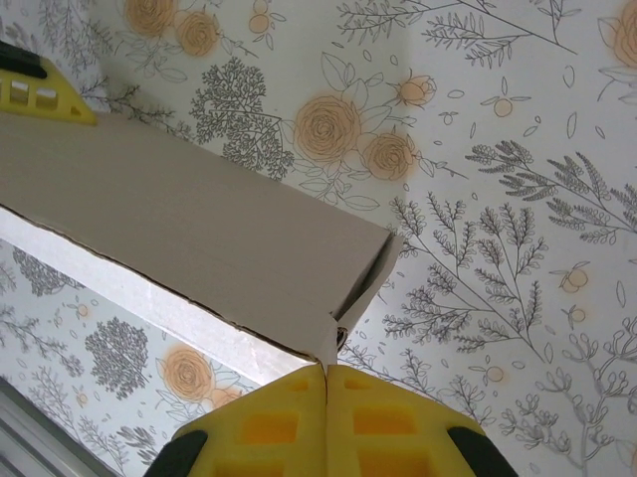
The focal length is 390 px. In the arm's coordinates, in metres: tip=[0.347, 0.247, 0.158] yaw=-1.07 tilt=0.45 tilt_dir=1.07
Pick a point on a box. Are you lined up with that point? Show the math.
Box: at (229, 258)
Spot straight below the gripper: (384, 282)
Offset right in the picture ≈ -0.042 m
Offset up in the picture ≈ 0.027 m
Picture right, in the arm's axes = (cos(yaw), sin(yaw)) = (cos(-1.07), sin(-1.07)) = (0.480, -0.877)
Picture up, in the arm's axes = (-sin(yaw), cos(yaw)) = (0.877, 0.480)
Move = offset right * picture right + offset up * picture up = -0.042 * (0.480, -0.877) + 0.027 * (0.877, 0.480) = (0.004, 0.050) m
New position = tip + move = (0.347, 0.247) + (0.004, 0.050) = (0.351, 0.297) m
Length of the move = sqrt(0.004^2 + 0.050^2) = 0.050 m
Lined up (within 0.02 m)? 0.050 >= 0.02, so no
